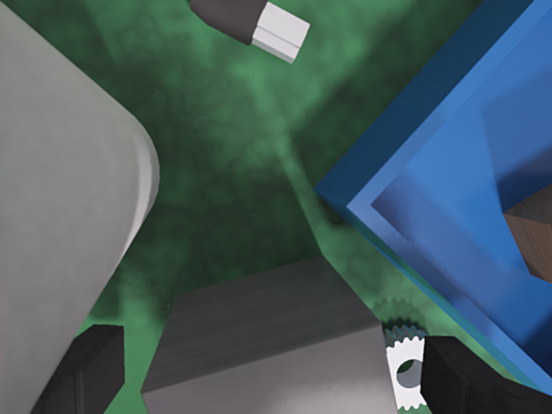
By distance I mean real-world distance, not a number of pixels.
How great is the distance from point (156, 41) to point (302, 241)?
85 millimetres

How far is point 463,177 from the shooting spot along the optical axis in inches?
5.40

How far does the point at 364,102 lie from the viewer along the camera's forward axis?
132mm

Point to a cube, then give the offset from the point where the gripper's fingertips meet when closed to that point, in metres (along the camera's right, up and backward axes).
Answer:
(271, 348), offset (0.000, 0.014, 0.027)

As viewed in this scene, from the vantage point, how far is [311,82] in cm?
12.8

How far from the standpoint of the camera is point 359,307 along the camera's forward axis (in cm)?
9.3

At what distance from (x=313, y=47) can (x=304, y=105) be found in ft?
0.064

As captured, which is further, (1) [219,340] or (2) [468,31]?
(2) [468,31]

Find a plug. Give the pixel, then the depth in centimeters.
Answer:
(254,24), 11.2 centimeters

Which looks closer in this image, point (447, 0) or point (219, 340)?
point (219, 340)

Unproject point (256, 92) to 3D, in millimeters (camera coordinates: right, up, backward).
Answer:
(-7, 40, -127)

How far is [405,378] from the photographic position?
147mm

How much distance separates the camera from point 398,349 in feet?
0.451

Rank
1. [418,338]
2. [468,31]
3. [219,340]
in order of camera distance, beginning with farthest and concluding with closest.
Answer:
[418,338]
[468,31]
[219,340]

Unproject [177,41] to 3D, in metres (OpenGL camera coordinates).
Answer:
(-0.033, 0.055, -0.121)

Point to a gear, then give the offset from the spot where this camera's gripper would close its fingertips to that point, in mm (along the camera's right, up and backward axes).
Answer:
(402, 350), offset (49, -8, -26)

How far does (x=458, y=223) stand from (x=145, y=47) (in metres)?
0.129

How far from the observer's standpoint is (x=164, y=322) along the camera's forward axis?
5.33 inches

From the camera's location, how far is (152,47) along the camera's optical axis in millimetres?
121

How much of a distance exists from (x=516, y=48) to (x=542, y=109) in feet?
0.081
